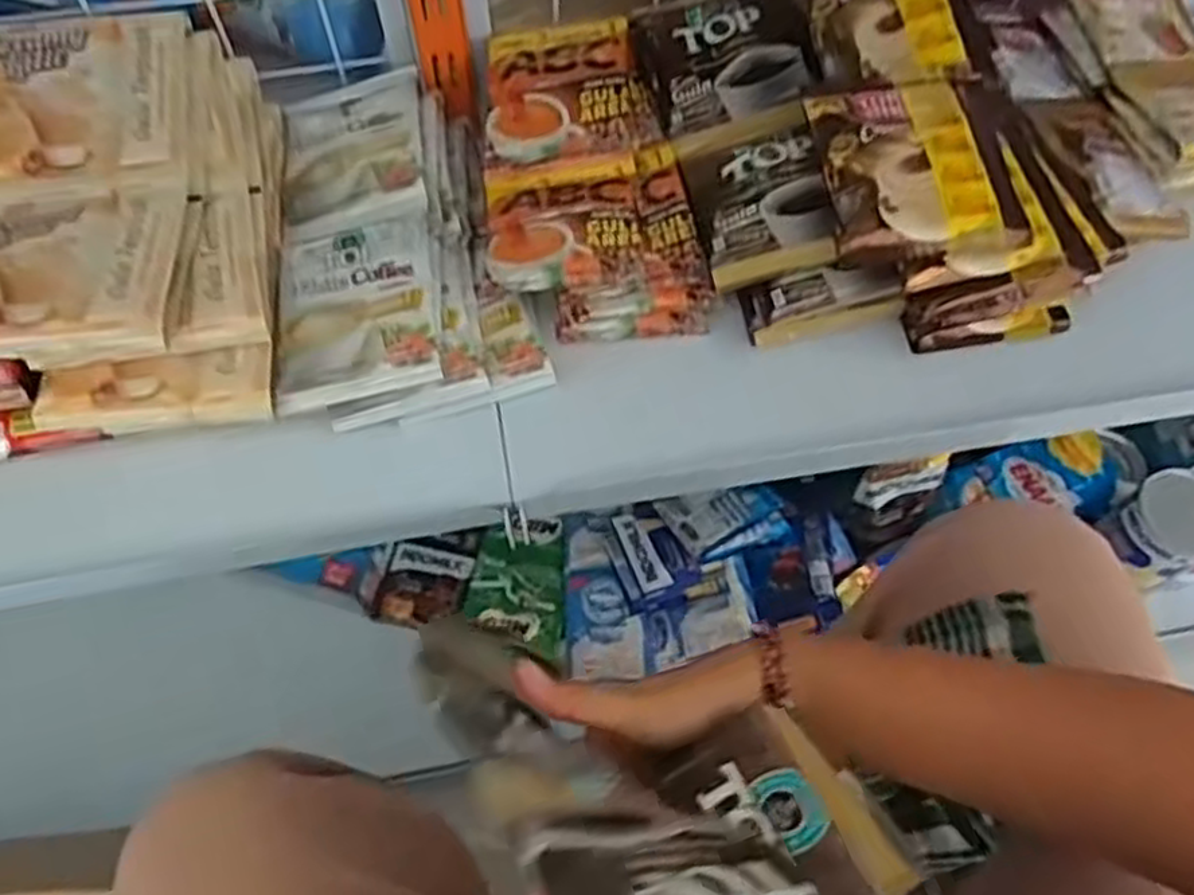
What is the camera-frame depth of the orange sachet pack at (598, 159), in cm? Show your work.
Edge pixels: (598, 20), (598, 341)
True span across the view: about 18.4 cm
Span in pixels = 341 - 20 = 321 px
Focal length: about 910 px
Depth = focal length * true span / span in pixels = 910 * 18.4 / 321 = 52.2 cm
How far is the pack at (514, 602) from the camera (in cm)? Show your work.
Edge pixels: (557, 519), (557, 667)
True span across the view: about 13.5 cm
Span in pixels = 667 - 519 = 148 px
Depth = focal length * true span / span in pixels = 910 * 13.5 / 148 = 83.0 cm
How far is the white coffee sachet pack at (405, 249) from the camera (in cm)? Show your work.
Edge pixels: (409, 67), (409, 417)
True span across the view: about 19.6 cm
Span in pixels = 417 - 67 = 350 px
Depth = focal length * true span / span in pixels = 910 * 19.6 / 350 = 51.0 cm
